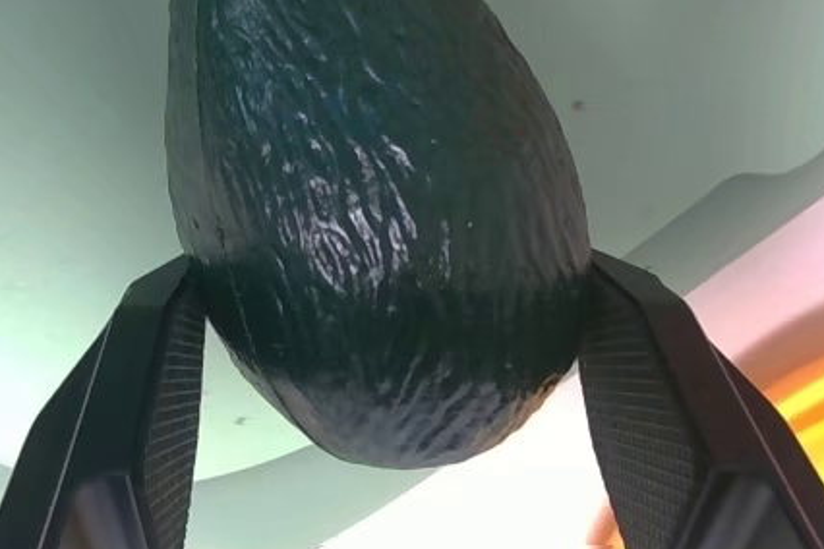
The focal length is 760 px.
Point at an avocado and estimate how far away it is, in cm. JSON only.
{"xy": [380, 200], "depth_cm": 9.4}
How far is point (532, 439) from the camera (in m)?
0.185
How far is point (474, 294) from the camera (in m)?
0.097
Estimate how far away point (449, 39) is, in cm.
9.7
